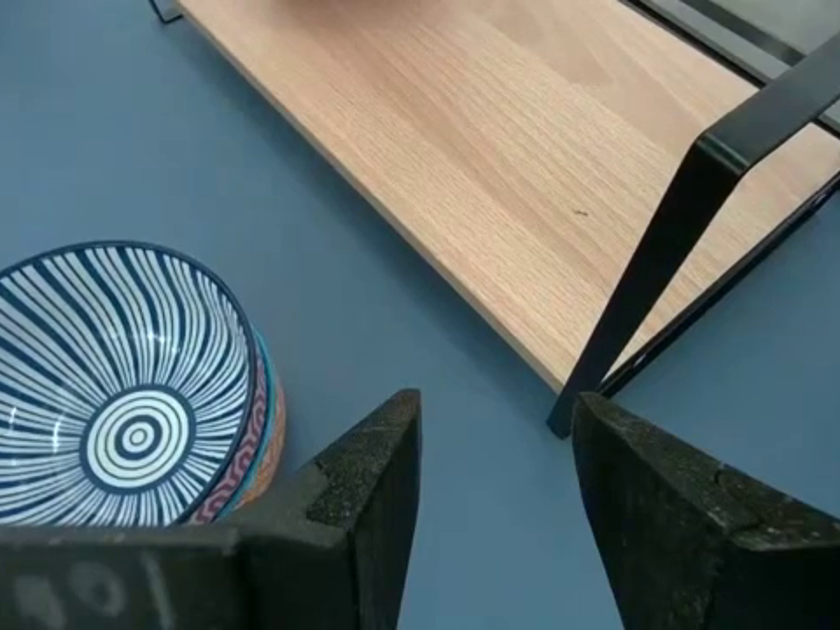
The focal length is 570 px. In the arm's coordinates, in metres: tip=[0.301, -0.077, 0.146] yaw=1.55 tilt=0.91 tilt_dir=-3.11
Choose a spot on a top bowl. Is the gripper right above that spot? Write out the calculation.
Top bowl: at (67, 408)
Where the gripper would land: (489, 549)
Error right in the image ≈ -0.168 m
Error up in the image ≈ 0.044 m
Image right, in the arm's axes = (cos(yaw), sin(yaw)) = (cos(1.55), sin(1.55)) = (0.021, 1.000)
Image up, in the arm's axes = (-sin(yaw), cos(yaw)) = (-1.000, 0.021)
Move = error right × image right + error up × image up = -0.168 × (0.021, 1.000) + 0.044 × (-1.000, 0.021) = (-0.048, -0.167) m
New position = tip + move = (0.301, -0.077) + (-0.048, -0.167) = (0.253, -0.244) m
Distance to move = √((-0.048)² + (-0.167)²) = 0.174 m
Lined up (within 0.02 m)? 0.174 ≥ 0.02, so no
